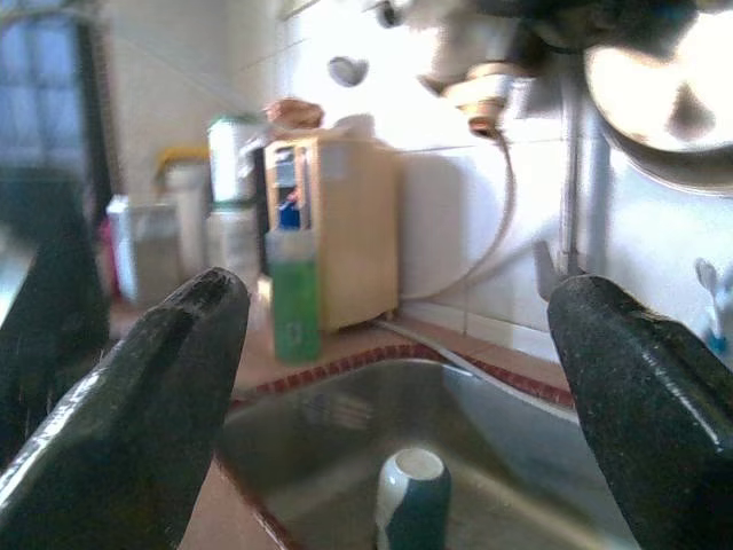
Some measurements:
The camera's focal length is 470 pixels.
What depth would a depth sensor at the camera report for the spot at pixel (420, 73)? 531 mm
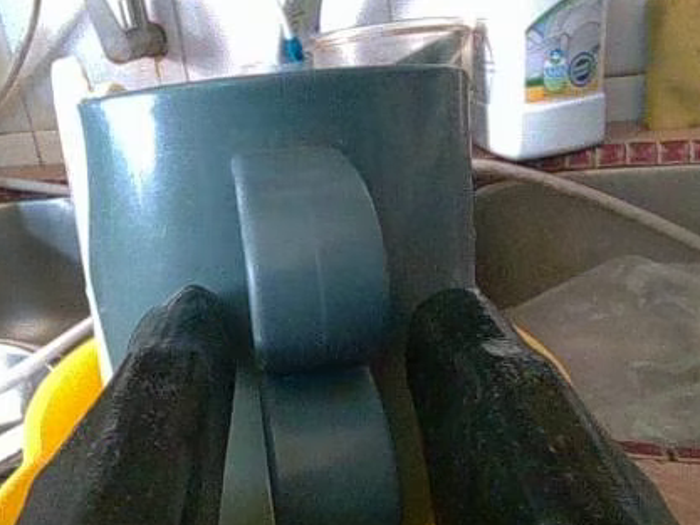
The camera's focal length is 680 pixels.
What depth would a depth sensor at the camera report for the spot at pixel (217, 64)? 604 mm
